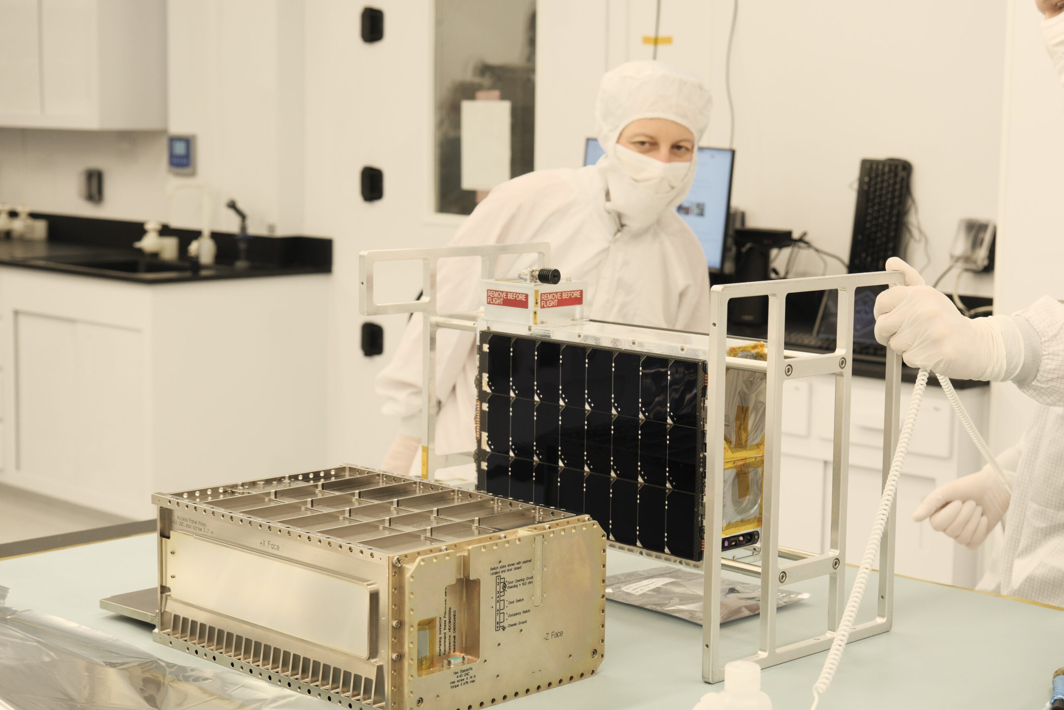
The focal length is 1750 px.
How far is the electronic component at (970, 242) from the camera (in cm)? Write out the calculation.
Edge pixels: (973, 218), (973, 271)
Physical size ≈ 13.1 cm
Size in the image = 271 − 218 = 53 px
Depth = focal length × physical size ÷ size in the image = 1750 × 13.1 ÷ 53 = 432.5 cm
